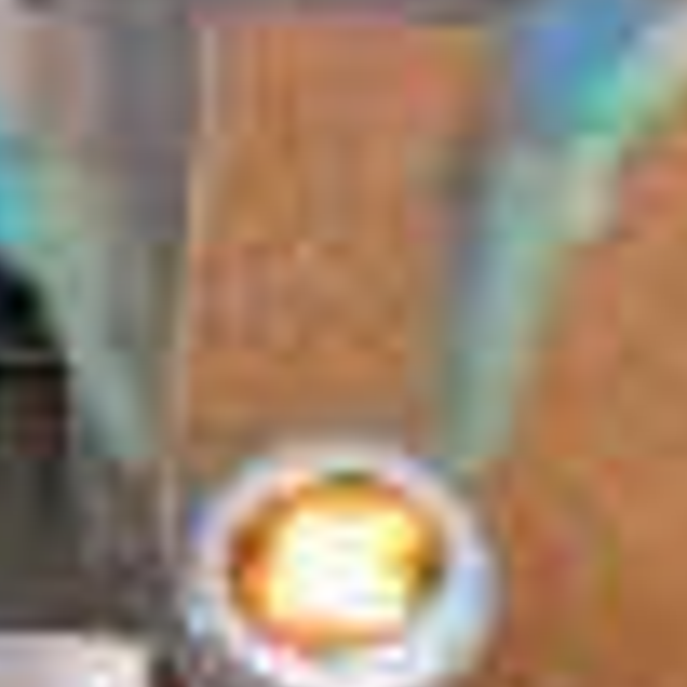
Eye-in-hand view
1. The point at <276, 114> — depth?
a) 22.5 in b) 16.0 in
b
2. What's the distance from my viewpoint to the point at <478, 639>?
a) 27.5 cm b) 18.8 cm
a
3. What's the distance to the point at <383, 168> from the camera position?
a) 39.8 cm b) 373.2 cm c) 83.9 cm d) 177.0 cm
a
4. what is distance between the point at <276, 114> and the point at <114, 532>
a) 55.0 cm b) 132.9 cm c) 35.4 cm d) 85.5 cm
b
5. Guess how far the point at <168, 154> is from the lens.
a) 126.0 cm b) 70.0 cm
a
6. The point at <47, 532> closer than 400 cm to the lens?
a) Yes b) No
a
